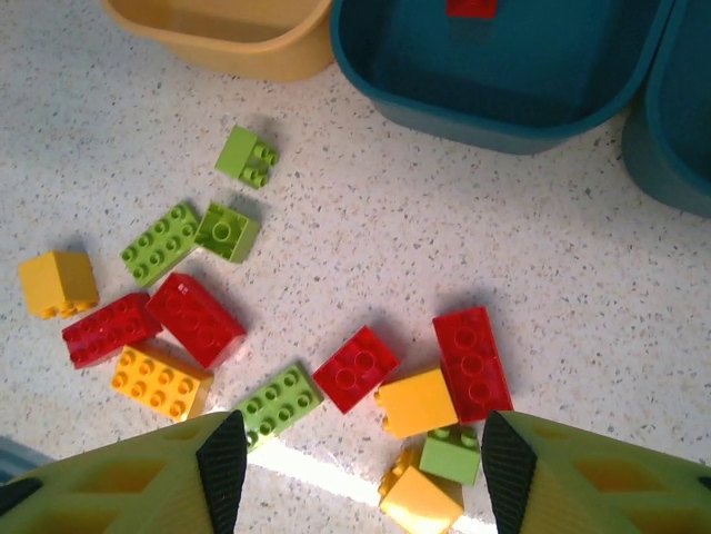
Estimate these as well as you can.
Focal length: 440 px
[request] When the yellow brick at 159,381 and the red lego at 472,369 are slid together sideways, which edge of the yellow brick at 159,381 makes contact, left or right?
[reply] right
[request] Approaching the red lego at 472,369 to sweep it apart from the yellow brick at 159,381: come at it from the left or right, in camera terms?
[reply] left
